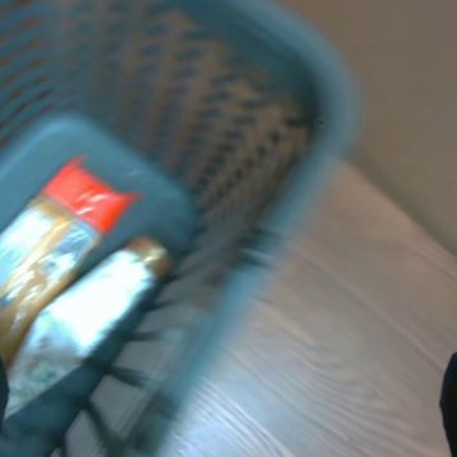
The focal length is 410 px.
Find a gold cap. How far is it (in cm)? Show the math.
Position in the image: (154, 254)
Endpoints: (134, 238), (168, 269)
Size in pixels = √((168 - 134)² + (269 - 238)²) = 46 px
Physical size ≈ 4.8 cm
Depth = focal length · physical size / size in pixels = 410 · 4.8 / 46 = 42.8 cm
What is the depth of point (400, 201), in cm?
62.8
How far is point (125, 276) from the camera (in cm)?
41.0
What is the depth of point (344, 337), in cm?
53.4
